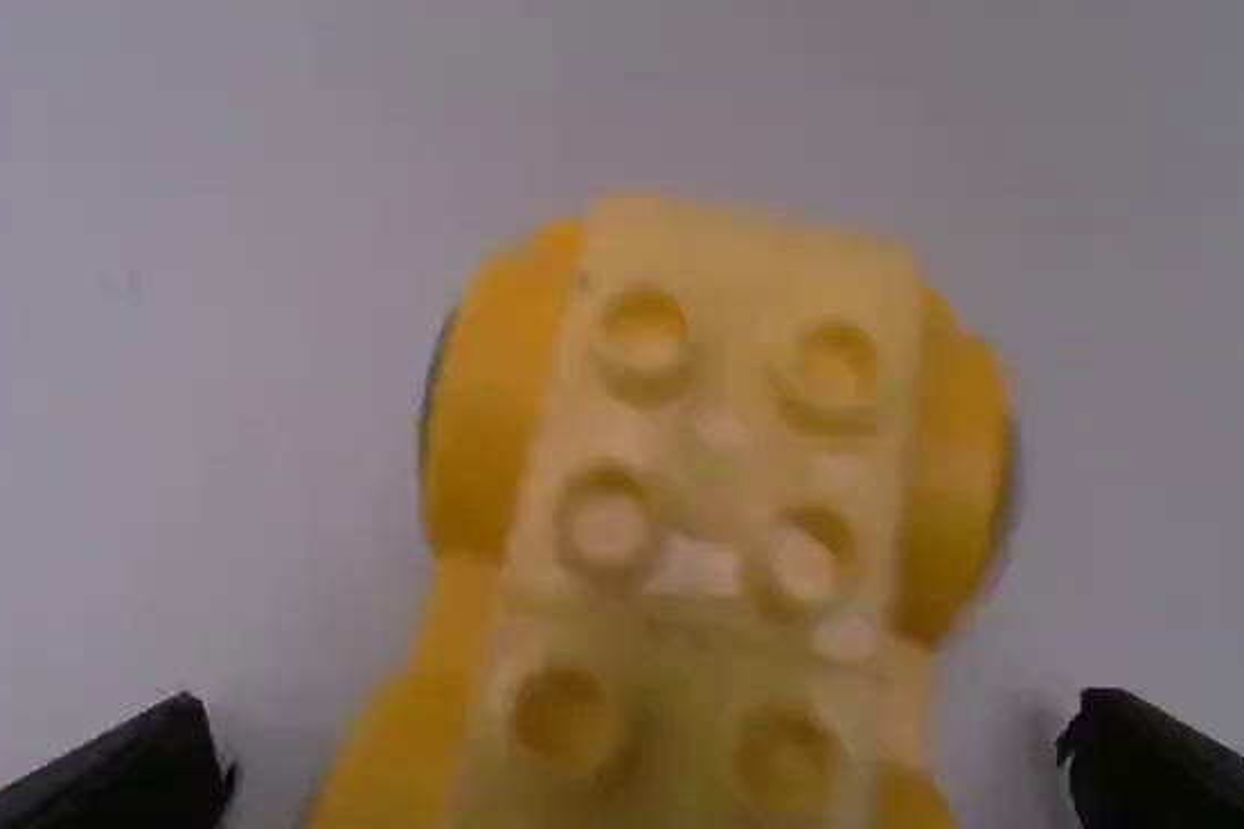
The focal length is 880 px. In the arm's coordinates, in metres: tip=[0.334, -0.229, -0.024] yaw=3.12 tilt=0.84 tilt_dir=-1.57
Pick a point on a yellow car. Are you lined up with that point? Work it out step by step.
Yellow car: at (695, 451)
Going straight down, the gripper lands at: (648, 742)
Error right in the picture ~ 0.005 m
Error up in the picture ~ 0.023 m
Picture right, in the arm's axes = (cos(yaw), sin(yaw)) = (cos(3.12), sin(3.12)) = (-1.000, 0.022)
Picture up, in the arm's axes = (-sin(yaw), cos(yaw)) = (-0.022, -1.000)
Move = error right * picture right + error up * picture up = 0.005 * (-1.000, 0.022) + 0.023 * (-0.022, -1.000) = (-0.006, -0.023) m
New position = tip + move = (0.334, -0.229) + (-0.006, -0.023) = (0.328, -0.252) m
Distance to move = sqrt((-0.006)**2 + (-0.023)**2) = 0.024 m
Lined up (within 0.02 m)? 0.024 >= 0.02, so no
